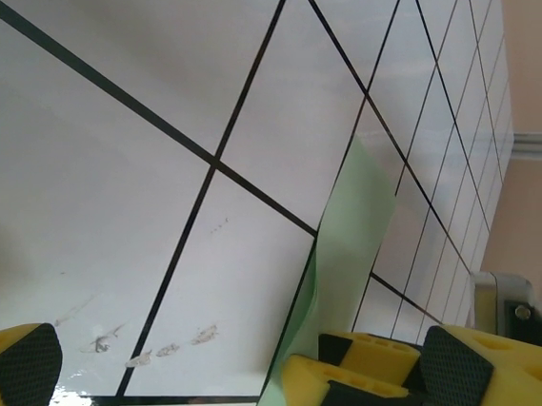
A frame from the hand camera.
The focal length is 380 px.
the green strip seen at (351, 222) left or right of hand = right
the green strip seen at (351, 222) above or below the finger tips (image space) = above
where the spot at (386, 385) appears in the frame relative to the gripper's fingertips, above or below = below
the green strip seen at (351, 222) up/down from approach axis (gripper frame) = down 2.2 inches
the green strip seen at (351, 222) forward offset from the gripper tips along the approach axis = 6.3 inches
